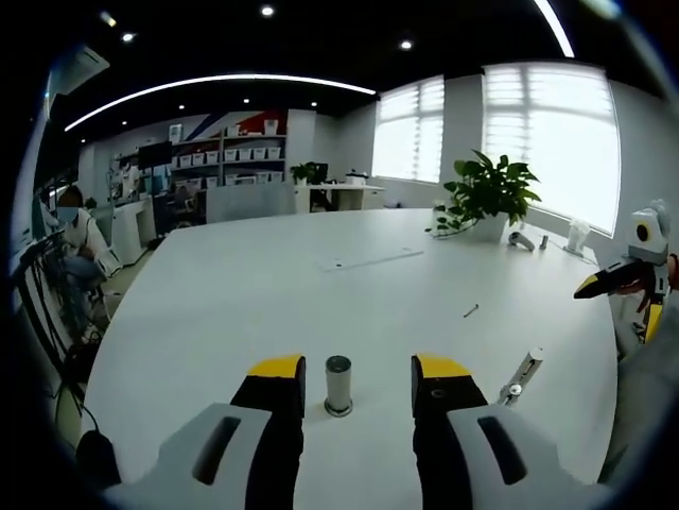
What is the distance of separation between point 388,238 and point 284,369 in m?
0.636

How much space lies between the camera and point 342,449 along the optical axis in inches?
5.25

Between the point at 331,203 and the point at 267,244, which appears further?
the point at 331,203

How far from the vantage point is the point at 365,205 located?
3230 mm

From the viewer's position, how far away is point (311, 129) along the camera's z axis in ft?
15.310

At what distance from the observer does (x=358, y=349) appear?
255 millimetres

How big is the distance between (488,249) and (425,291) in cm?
44.9

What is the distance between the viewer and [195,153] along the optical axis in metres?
3.566

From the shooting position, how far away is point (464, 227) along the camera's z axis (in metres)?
0.801

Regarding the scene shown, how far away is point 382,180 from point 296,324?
394.5 cm

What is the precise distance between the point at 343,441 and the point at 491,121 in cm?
302.7

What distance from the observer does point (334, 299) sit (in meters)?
0.357

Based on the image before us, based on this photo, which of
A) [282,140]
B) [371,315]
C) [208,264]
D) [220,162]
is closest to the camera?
[371,315]

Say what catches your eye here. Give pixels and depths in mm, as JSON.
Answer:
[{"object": "bare pin", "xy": [337, 386], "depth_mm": 154}]

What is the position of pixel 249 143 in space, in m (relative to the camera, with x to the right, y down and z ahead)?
(-2.320, -2.528, 4.069)

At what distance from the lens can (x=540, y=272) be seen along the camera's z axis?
51.5 cm

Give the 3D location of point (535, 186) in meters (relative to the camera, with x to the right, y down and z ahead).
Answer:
(1.891, -0.764, 1.705)

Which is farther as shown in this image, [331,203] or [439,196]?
[331,203]
